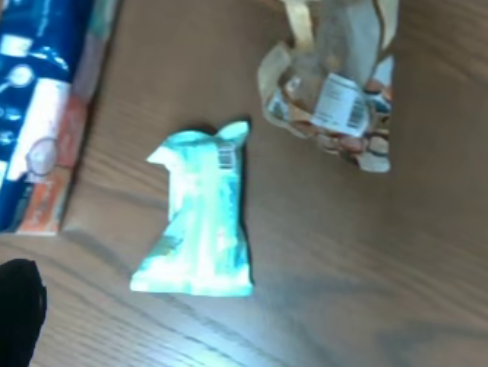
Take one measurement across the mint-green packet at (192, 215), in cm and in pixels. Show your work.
Physical span ≈ 12.1 cm
Opposite edges: (192, 129), (192, 294)
Span in pixels = 294 - 129 = 165 px
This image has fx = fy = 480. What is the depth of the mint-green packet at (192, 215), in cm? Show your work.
Depth = focal length * physical span / span in pixels = 480 * 12.1 / 165 = 35.2 cm
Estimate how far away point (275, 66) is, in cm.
34.2
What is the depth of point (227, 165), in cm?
34.6
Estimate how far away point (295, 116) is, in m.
0.351
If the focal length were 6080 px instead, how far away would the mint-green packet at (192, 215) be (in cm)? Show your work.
Depth = focal length * physical span / span in pixels = 6080 * 12.1 / 165 = 445.9 cm
